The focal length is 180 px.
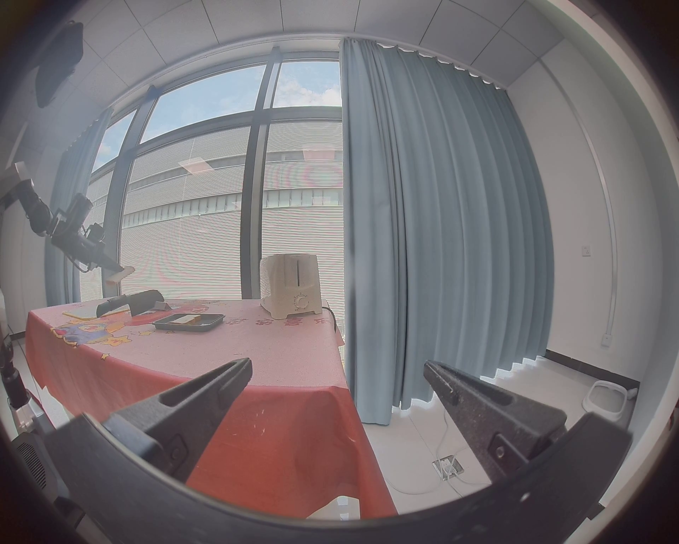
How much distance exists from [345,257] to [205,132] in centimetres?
145.1

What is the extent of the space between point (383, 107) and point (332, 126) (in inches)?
14.42

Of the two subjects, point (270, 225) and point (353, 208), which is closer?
point (353, 208)

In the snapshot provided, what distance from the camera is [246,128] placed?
1037mm

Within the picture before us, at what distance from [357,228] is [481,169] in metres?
0.98

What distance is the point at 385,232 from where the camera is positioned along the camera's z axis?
840 mm

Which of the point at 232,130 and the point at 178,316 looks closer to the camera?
the point at 178,316

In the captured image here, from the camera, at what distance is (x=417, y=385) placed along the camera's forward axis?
0.96 metres

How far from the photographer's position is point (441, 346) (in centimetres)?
98.3

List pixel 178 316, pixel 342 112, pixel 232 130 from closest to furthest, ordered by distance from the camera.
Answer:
pixel 178 316, pixel 342 112, pixel 232 130

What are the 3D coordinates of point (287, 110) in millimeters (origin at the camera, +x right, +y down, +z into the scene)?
(-349, -1129, 1006)

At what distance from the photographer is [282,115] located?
3.327 feet

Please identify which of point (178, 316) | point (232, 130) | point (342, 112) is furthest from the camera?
point (232, 130)

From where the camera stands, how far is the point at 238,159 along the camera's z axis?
1048mm

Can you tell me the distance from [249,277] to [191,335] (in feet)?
2.40

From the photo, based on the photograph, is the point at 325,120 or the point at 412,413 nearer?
the point at 412,413

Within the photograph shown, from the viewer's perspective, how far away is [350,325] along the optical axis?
0.90 m

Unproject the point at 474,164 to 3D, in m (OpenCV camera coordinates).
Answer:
(0.899, -0.712, 0.931)

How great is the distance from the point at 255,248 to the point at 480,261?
4.522 feet

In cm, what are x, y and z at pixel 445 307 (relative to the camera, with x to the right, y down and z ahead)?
(62.5, 20.1, 96.6)

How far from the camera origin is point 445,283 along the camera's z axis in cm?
95.8

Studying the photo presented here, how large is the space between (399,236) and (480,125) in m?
1.21

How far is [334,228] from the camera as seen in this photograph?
1.08 m
